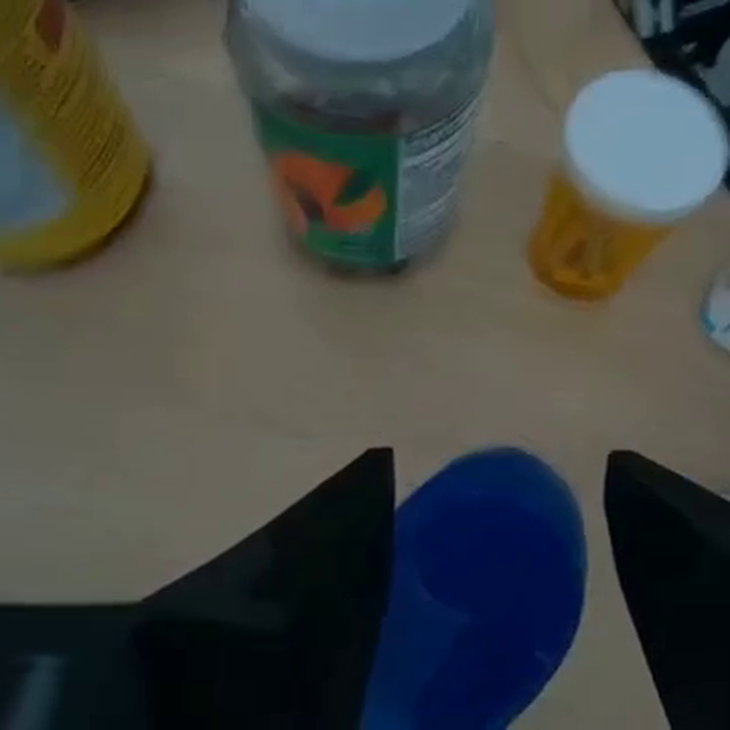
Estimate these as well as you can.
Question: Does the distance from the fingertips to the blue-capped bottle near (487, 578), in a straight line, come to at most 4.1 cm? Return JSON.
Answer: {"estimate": true}

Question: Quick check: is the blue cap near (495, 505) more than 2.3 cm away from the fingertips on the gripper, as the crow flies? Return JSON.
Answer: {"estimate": false}

